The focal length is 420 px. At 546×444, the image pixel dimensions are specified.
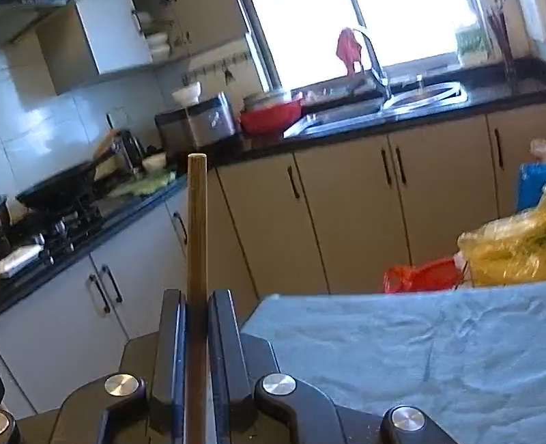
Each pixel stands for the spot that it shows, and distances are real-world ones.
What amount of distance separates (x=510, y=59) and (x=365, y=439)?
1.900 metres

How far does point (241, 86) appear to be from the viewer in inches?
83.50

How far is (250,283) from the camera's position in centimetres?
191.5

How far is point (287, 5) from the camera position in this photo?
197.4cm

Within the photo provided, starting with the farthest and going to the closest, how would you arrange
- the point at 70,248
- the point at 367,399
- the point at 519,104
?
the point at 519,104 > the point at 70,248 > the point at 367,399

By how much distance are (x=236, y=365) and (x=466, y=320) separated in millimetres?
499

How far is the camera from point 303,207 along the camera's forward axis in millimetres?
1674

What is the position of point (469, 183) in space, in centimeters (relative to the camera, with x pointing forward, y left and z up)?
(137.3, -70.9, 12.2)

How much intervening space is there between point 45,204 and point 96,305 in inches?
17.11

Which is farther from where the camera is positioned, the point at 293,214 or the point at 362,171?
the point at 293,214

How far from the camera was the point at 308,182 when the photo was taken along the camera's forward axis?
5.297 ft

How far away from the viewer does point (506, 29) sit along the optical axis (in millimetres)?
1461

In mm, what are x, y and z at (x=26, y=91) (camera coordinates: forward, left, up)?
(1470, 1019, 548)

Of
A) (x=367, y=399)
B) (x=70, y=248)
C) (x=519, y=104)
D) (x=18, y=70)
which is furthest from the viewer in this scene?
(x=18, y=70)

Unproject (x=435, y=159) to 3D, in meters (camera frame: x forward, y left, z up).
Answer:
(1.388, -0.578, 0.206)

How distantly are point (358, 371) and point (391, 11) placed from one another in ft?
5.961

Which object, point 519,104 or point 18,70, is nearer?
point 519,104

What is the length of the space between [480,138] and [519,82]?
1.047 ft

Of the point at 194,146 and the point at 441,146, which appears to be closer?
the point at 441,146

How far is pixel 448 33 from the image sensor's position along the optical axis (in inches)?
68.01

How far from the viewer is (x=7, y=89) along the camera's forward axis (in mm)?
1383

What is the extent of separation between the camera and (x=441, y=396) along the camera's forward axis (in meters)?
0.404

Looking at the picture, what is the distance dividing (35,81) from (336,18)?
1473mm
